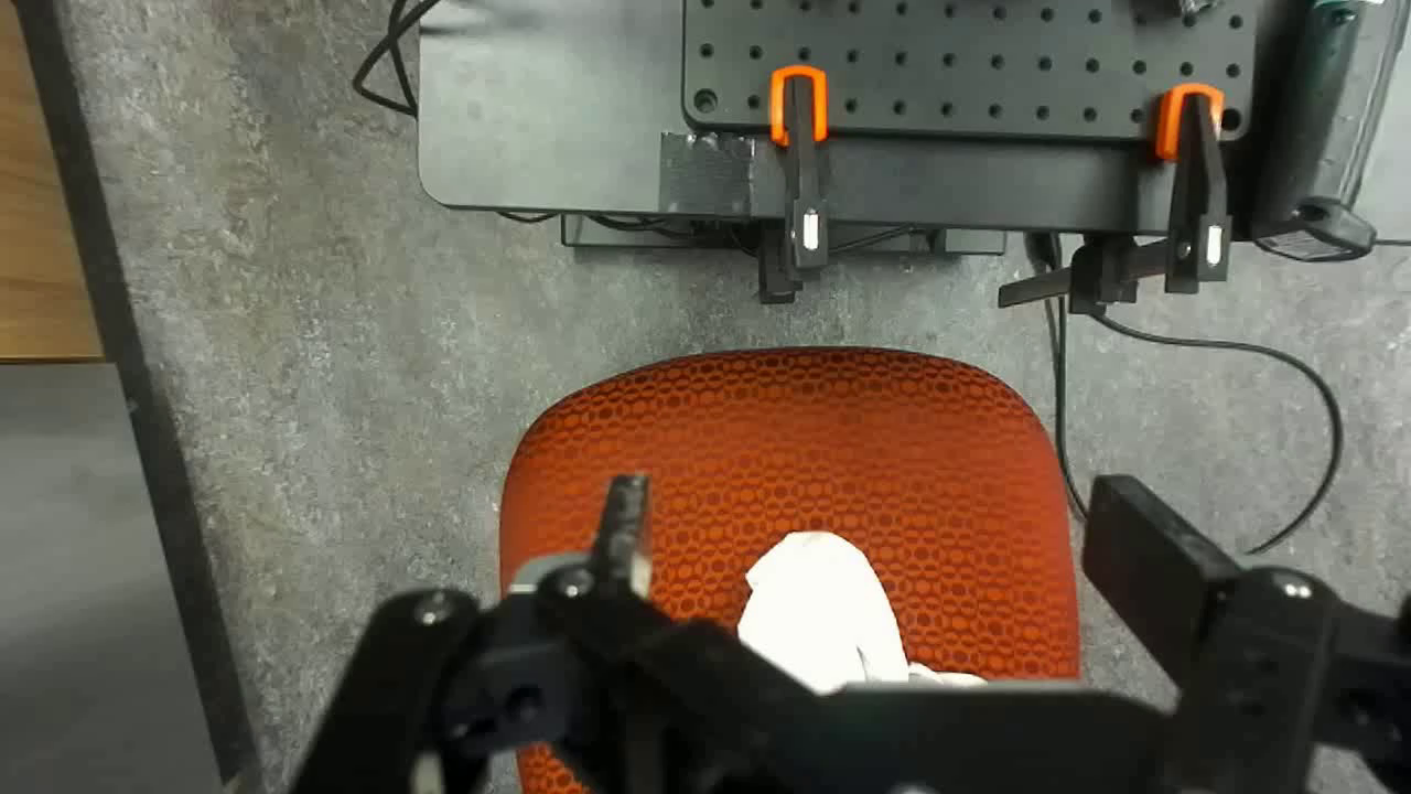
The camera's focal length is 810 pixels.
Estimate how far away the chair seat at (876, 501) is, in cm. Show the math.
Actual size ~ 50.5 cm
Edges: (527, 432), (1068, 539)
Apparent size = sqrt((1068 - 527)**2 + (539 - 432)**2) = 551 px
Depth = focal length * actual size / apparent size = 810 * 50.5 / 551 = 74.2 cm
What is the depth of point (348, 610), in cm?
126.3
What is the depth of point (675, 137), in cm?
46.9
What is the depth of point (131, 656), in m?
1.06
